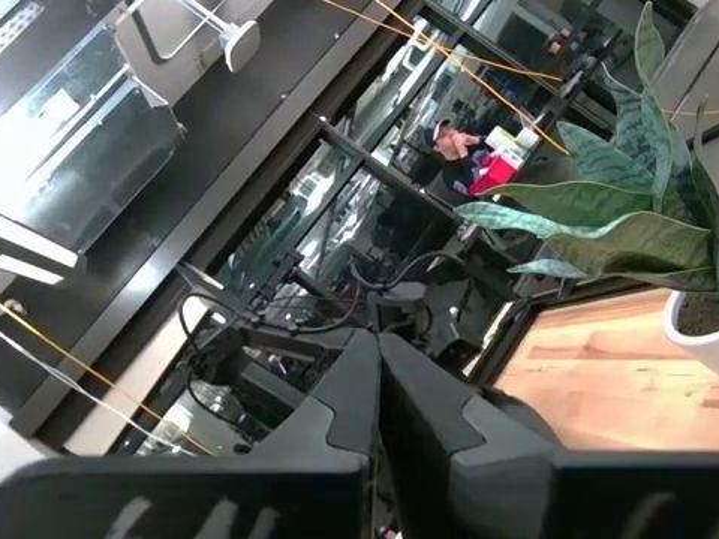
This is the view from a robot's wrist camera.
how far do I still have to push forward to be even with the small succulent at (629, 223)
1) 32.4cm 2) 16.6cm
-> 2
Determine if the small succulent is positioned left of the end effector.
1) Yes 2) No
-> 2
